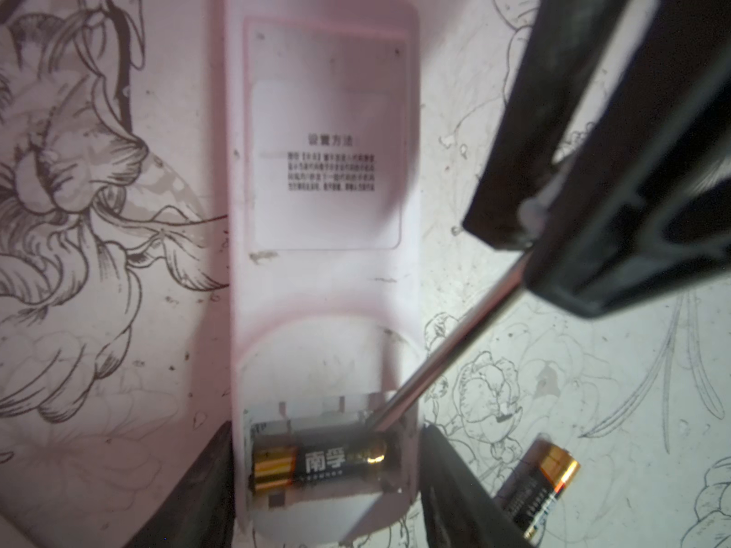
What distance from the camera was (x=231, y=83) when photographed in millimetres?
74

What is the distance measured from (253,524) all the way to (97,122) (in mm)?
115

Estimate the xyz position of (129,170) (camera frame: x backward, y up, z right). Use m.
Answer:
(-0.081, 0.028, -0.069)

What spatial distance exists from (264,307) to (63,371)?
62mm

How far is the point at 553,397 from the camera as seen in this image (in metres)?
0.132

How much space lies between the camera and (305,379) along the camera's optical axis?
0.082 meters

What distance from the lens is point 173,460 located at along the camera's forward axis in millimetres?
89

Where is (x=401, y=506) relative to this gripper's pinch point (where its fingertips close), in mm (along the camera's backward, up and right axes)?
(-2, -16, 23)

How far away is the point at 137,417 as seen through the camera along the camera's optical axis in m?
0.085

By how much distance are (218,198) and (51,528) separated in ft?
0.334

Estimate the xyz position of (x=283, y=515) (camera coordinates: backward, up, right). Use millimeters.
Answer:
(-86, -64, -23)

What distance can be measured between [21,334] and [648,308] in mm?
224

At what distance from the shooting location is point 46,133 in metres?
0.074

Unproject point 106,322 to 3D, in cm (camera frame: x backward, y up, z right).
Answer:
(-8.1, -1.3, -7.5)

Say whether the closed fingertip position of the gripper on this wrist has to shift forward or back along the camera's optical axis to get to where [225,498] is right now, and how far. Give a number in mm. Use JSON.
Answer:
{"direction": "back", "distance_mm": 17}

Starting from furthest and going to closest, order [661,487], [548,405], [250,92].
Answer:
[661,487] > [548,405] > [250,92]

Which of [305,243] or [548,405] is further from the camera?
[548,405]

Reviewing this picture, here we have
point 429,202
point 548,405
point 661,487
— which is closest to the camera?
point 429,202

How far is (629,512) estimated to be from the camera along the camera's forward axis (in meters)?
0.148

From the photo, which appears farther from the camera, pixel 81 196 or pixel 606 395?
pixel 606 395

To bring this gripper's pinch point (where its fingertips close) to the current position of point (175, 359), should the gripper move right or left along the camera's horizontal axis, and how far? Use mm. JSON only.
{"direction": "left", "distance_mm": 45}

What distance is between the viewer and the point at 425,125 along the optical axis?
110mm

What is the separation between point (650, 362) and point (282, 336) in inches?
6.21

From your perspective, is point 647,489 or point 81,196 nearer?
point 81,196

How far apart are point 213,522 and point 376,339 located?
0.057 m

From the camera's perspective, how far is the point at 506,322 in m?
0.124

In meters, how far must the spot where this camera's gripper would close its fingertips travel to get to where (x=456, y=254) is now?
0.075
